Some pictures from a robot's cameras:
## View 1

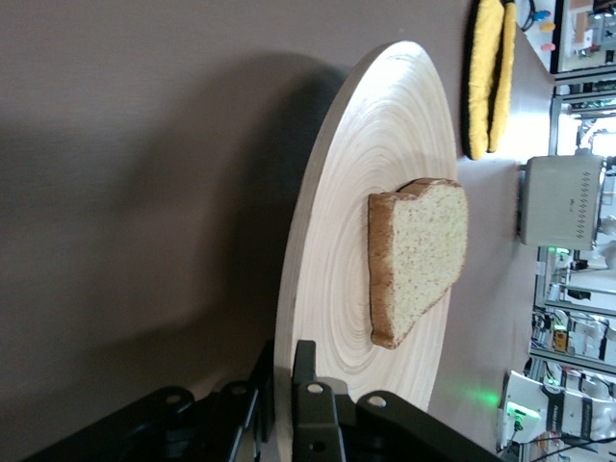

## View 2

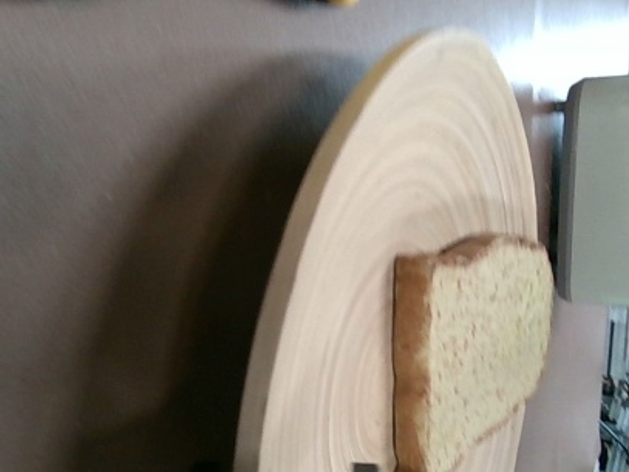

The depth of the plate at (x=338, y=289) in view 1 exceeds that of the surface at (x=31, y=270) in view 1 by 11 cm.
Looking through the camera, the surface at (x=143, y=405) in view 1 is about 11 cm away.
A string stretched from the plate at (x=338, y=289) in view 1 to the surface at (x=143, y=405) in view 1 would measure 14 cm.
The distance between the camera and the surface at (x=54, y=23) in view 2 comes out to 14 cm.
